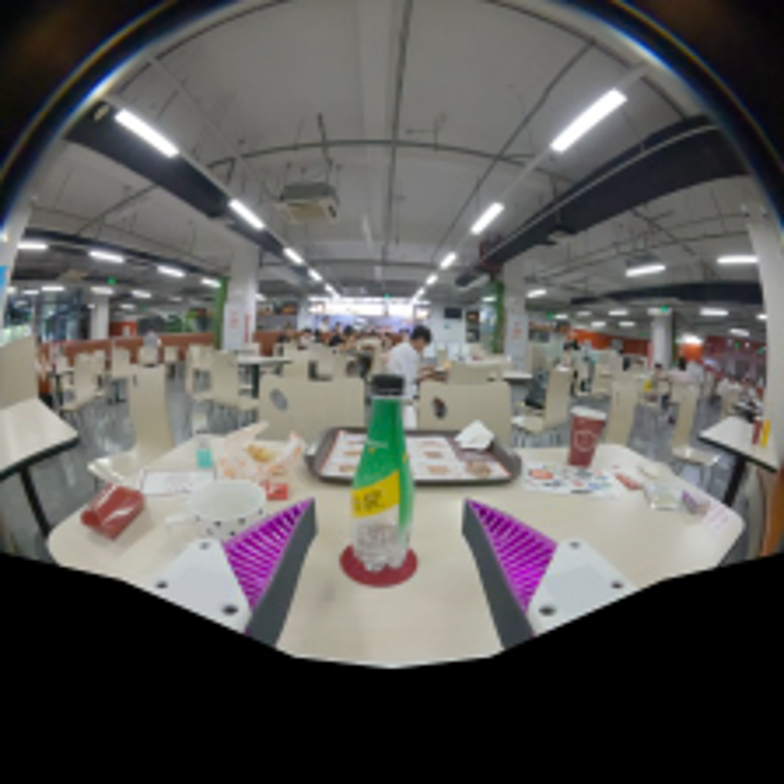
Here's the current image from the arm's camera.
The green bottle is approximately 1.9 in in width.
